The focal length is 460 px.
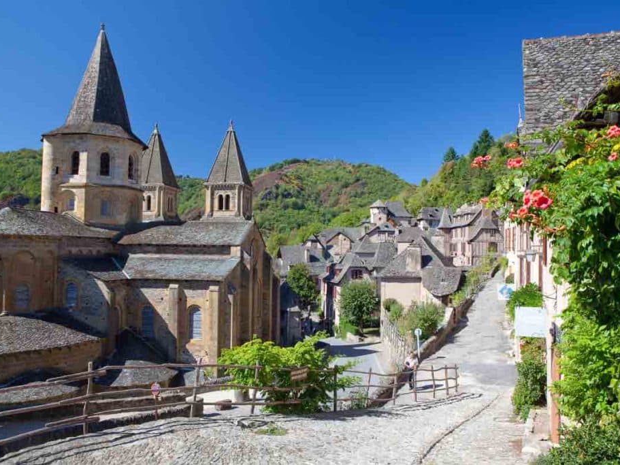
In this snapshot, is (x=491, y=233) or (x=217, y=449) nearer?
(x=217, y=449)

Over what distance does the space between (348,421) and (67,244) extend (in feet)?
71.8

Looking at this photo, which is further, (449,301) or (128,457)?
(449,301)

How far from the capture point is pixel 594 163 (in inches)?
192

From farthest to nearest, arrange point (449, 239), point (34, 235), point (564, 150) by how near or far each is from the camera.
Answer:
1. point (449, 239)
2. point (34, 235)
3. point (564, 150)

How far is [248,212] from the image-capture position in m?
39.0

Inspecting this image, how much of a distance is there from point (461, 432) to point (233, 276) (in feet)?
63.1

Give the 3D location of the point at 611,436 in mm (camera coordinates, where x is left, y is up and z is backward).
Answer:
(-3472, -2352, -5228)

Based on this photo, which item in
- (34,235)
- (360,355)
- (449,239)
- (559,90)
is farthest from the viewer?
(449,239)

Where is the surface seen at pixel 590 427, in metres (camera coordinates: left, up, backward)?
(-3.43, -2.38, -5.56)

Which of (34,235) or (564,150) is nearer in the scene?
(564,150)

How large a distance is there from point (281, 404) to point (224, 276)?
1532 cm

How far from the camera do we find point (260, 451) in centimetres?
895

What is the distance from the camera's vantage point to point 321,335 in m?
13.3

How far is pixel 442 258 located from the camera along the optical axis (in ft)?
139

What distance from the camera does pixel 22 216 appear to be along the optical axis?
2552 centimetres

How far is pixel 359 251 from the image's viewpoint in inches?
2284

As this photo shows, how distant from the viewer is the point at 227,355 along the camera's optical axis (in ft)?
41.5

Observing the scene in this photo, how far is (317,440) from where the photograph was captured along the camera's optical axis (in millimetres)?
9943

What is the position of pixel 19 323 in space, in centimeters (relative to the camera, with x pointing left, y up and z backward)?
(1406, -442, -2252)

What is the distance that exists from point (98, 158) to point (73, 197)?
10.2ft

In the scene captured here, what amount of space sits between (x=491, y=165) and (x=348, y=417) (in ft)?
28.3

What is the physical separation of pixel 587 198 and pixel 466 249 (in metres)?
61.3
